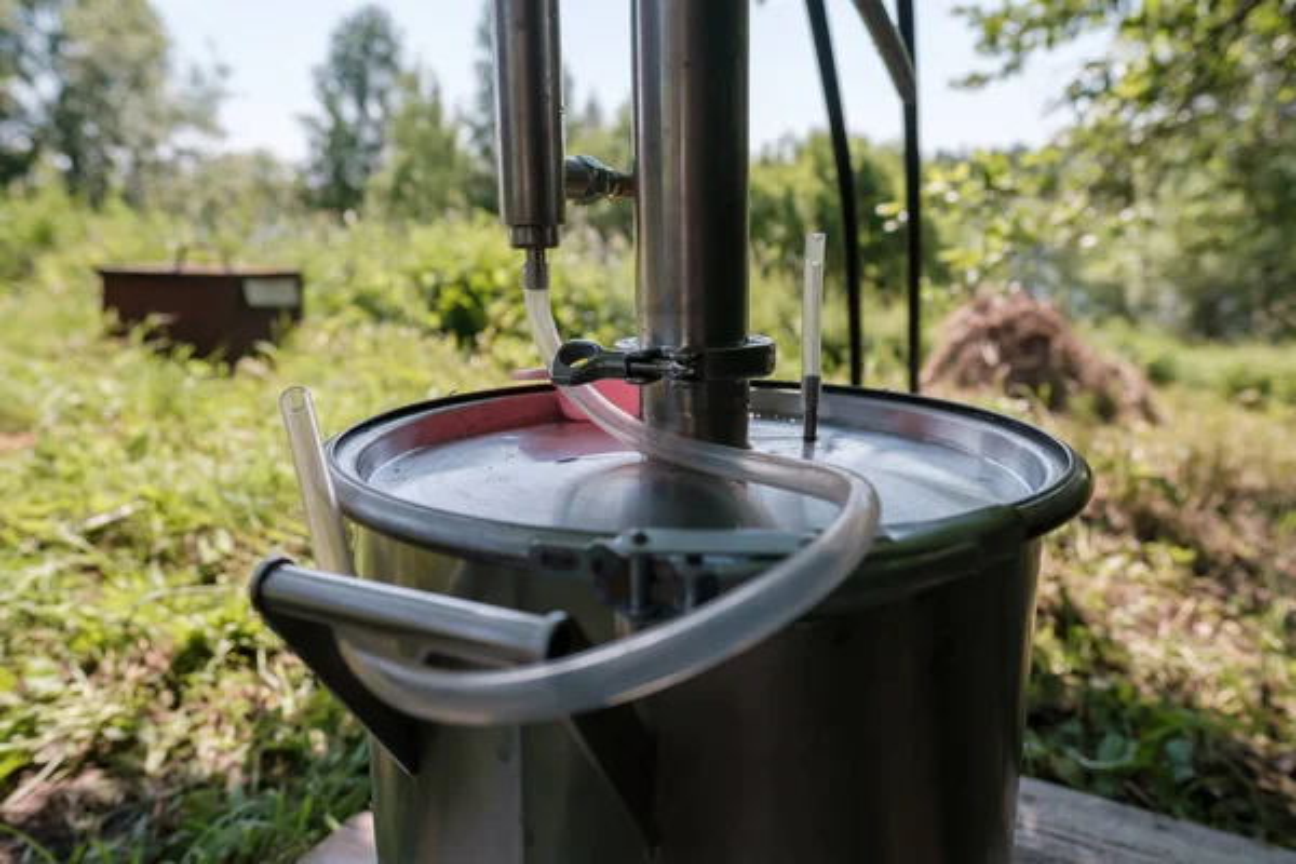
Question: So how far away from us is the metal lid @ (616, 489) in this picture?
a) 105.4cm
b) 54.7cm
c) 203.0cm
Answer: b

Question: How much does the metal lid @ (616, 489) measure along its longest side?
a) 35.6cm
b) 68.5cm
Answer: a

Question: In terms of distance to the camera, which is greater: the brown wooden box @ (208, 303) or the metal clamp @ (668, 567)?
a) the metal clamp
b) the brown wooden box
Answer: b

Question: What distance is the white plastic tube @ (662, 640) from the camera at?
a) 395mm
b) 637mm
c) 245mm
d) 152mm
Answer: a

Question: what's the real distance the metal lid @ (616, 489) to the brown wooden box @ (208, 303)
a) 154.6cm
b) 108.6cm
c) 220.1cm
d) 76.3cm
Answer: c

